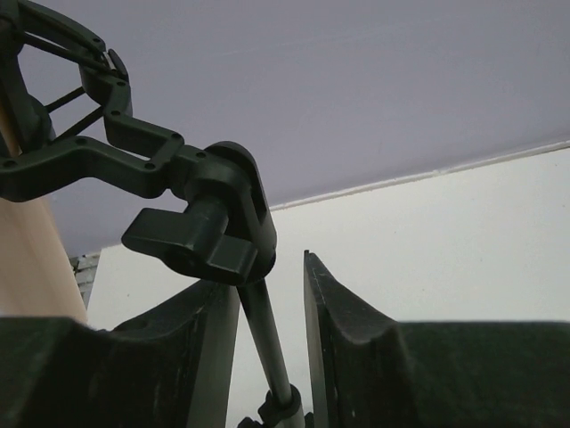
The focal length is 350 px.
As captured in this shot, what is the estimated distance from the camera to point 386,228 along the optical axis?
50.4cm

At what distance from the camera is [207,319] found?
9.0 cm

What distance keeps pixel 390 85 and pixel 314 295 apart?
1.508ft

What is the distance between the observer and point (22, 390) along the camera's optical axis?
0.109 ft

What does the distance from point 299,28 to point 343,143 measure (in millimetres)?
175

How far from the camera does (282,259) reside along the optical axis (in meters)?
0.478

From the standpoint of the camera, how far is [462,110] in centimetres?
53.8

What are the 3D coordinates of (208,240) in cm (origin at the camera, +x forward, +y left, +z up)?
(7.4, 1.7, -0.5)

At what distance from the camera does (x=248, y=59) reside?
16.44 inches

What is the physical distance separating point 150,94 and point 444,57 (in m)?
0.392

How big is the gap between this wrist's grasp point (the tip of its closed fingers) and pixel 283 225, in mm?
382

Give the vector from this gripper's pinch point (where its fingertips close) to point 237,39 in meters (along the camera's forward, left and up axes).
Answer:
(0.251, 0.051, 0.225)

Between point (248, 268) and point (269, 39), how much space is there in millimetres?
400

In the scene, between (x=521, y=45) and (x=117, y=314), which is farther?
(x=521, y=45)

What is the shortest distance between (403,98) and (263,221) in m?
0.476

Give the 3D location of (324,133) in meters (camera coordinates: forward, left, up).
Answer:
(0.508, -0.054, 0.124)

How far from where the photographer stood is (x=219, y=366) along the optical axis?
104 mm

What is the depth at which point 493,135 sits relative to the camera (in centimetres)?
58.7

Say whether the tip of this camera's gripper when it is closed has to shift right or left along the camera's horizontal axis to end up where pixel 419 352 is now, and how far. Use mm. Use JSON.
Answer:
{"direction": "right", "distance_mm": 19}

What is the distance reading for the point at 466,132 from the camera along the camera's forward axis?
0.568m

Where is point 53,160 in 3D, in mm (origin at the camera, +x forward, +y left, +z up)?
(86, 58, 14)

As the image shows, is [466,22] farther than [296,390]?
Yes

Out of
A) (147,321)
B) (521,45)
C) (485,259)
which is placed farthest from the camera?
(521,45)

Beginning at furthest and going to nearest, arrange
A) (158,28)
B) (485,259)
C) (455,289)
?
(485,259) > (455,289) > (158,28)

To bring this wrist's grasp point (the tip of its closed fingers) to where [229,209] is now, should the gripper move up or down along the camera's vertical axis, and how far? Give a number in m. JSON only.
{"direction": "up", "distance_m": 0.021}

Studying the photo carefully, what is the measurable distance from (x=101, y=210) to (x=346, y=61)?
39.9cm

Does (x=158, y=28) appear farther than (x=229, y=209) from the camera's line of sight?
Yes
